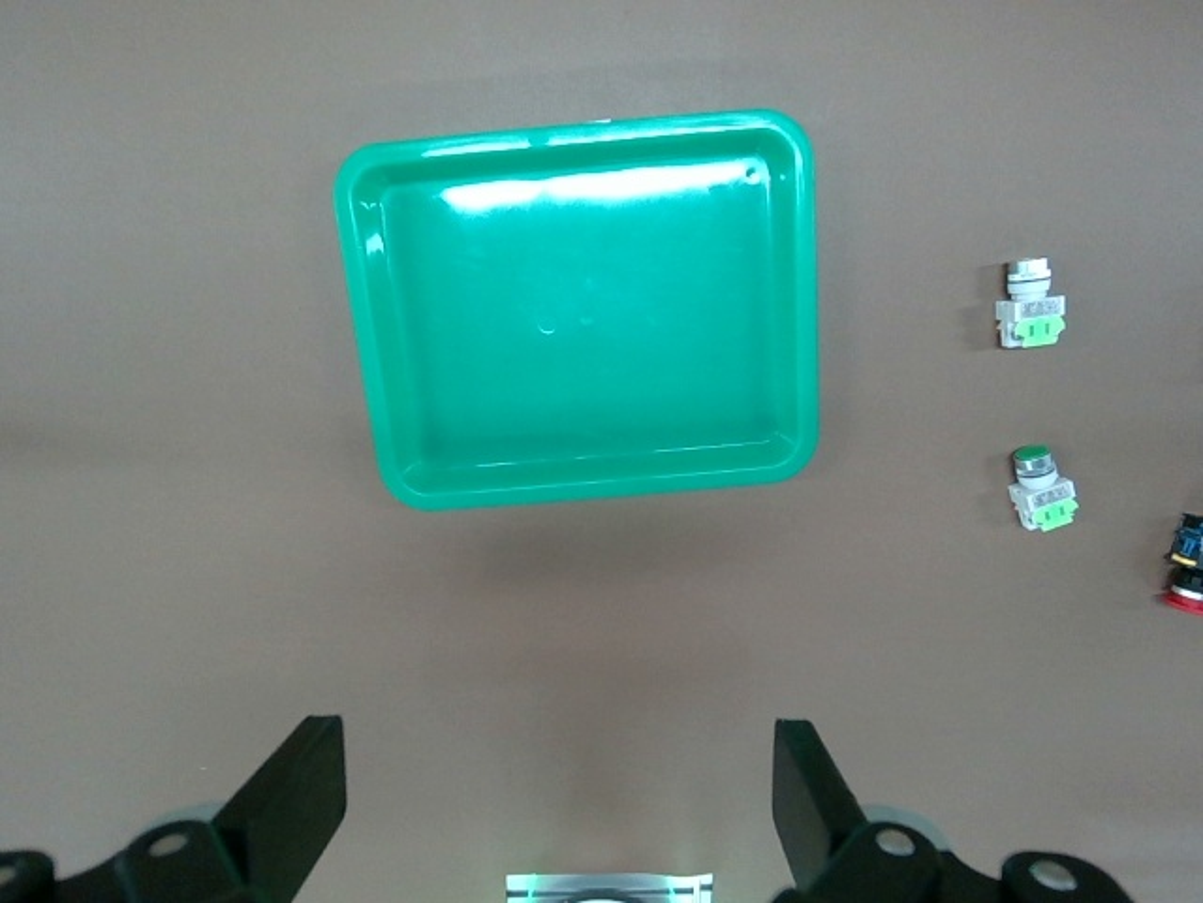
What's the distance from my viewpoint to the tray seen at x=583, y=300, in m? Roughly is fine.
Around 0.55 m.

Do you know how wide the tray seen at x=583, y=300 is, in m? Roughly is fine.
Around 0.33 m.

